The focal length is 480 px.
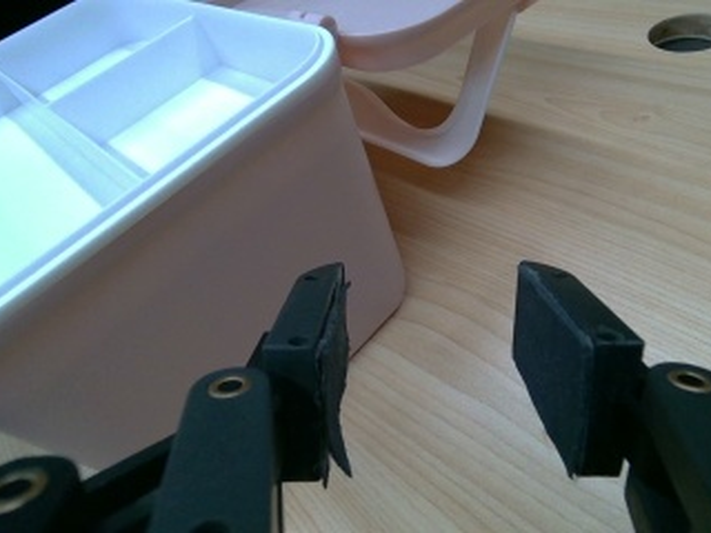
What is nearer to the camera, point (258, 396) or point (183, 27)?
point (258, 396)

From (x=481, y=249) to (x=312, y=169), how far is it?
0.12 meters

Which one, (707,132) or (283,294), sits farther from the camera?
(707,132)

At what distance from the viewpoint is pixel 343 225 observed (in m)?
0.19

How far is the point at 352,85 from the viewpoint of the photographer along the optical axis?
0.26 meters

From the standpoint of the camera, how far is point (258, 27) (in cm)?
18.8

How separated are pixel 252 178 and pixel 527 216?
16.3 centimetres

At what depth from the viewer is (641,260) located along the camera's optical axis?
0.712ft

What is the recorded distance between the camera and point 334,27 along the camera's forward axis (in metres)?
0.17

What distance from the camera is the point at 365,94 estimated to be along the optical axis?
10.05 inches

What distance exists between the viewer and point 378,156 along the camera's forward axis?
325 mm

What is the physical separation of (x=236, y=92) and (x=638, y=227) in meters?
0.20

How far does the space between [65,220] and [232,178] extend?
0.08m

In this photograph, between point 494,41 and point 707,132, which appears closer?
point 494,41

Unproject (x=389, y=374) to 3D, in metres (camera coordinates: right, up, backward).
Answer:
(0.016, -0.049, -0.221)

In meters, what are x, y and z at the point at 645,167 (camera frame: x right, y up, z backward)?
(0.158, 0.054, -0.250)

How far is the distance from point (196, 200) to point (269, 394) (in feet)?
0.28

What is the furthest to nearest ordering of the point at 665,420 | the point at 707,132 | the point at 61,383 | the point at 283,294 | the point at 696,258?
the point at 707,132 → the point at 696,258 → the point at 283,294 → the point at 61,383 → the point at 665,420

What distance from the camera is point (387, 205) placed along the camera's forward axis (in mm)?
293

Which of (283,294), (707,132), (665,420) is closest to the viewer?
(665,420)

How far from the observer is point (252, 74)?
0.21 meters

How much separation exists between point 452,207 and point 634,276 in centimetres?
10.3

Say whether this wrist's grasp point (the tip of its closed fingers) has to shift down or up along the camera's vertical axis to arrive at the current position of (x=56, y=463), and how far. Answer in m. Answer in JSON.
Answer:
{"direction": "down", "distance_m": 0.017}

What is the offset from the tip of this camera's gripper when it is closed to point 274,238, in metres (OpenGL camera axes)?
(-0.045, 0.016, -0.055)

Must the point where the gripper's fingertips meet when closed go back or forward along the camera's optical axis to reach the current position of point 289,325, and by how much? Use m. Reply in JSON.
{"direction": "back", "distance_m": 0.032}

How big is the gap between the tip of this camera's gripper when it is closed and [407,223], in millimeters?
171

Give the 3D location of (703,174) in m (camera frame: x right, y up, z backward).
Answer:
(0.180, 0.048, -0.235)
